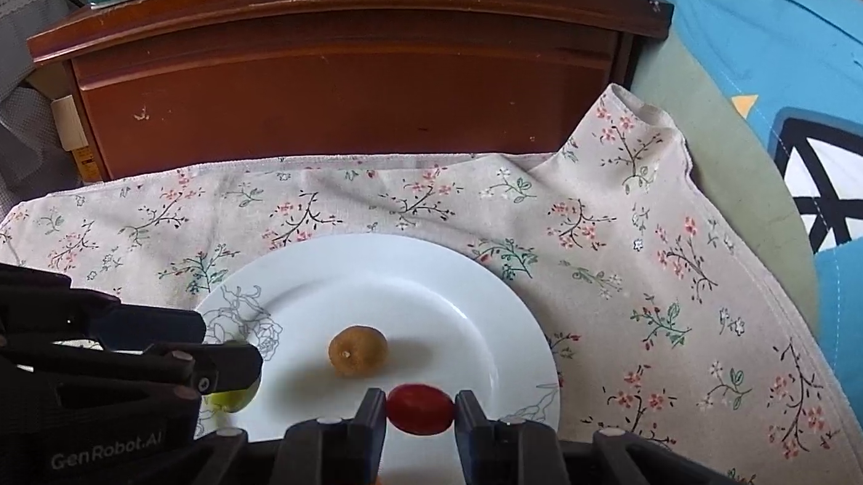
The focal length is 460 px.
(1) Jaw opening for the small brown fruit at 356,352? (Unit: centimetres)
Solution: about 2.9 centimetres
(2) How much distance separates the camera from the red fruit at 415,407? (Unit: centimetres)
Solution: about 13.5 centimetres
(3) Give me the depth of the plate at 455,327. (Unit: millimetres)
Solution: about 257 millimetres
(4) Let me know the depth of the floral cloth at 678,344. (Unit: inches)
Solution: about 9.9 inches
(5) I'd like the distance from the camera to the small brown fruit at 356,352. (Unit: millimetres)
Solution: about 221 millimetres
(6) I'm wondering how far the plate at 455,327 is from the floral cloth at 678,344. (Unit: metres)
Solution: about 0.141 metres
